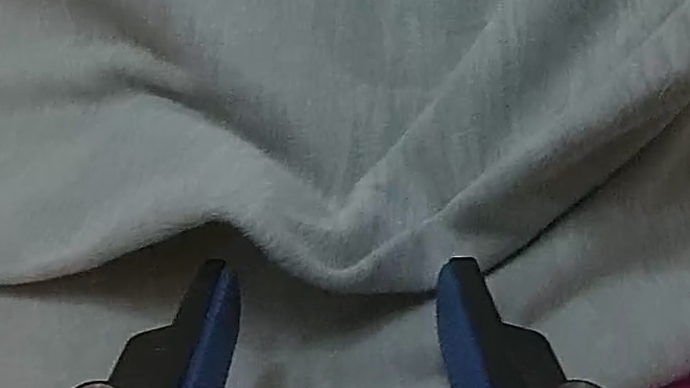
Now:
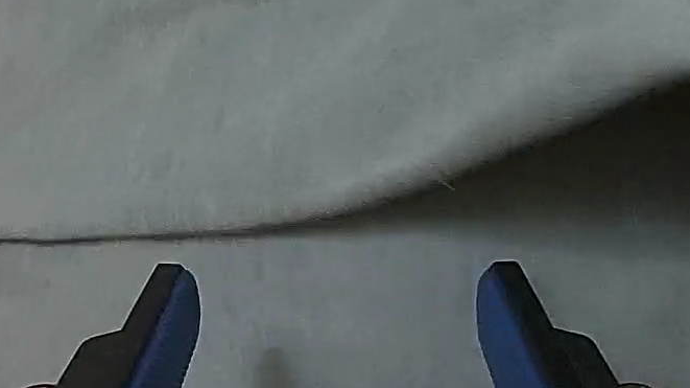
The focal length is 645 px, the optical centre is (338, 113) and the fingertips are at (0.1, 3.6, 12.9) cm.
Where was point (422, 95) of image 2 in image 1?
[93, 205]
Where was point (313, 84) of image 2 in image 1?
[37, 182]
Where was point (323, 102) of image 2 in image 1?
[40, 198]
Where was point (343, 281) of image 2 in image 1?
[34, 334]
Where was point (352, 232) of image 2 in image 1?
[48, 297]
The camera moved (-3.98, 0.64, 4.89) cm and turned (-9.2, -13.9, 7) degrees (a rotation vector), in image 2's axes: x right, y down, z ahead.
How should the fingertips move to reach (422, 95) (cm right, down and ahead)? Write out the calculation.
Match in image 1: (93, 205)
Lens distortion: too large to triangulate
Estimated depth ≈ 14.0 cm
Right of the camera = (x − centre x) × depth / focal length = (422 − 338) × 14.0 / 645 = 1.8 cm
Down from the camera = (y − centre y) × depth / focal length = (95 − 113) × 14.0 / 645 = -0.4 cm
From the fingertips = (right, down, depth) − fingertips = (1.8, -0.4, 14.0) − (0.1, 3.6, 12.9) = (1.7, -4.0, 1.1) cm
Between the fingers? no
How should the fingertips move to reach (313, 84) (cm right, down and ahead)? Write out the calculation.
Match in image 1: (37, 182)
Lens distortion: too large to triangulate
Estimated depth ≈ 15.7 cm
Right of the camera = (x − centre x) × depth / focal length = (313 − 338) × 15.7 / 645 = -0.6 cm
Down from the camera = (y − centre y) × depth / focal length = (84 − 113) × 15.7 / 645 = -0.7 cm
From the fingertips = (right, down, depth) − fingertips = (-0.6, -0.7, 15.7) − (0.1, 3.6, 12.9) = (-0.7, -4.3, 2.8) cm
Between the fingers? no
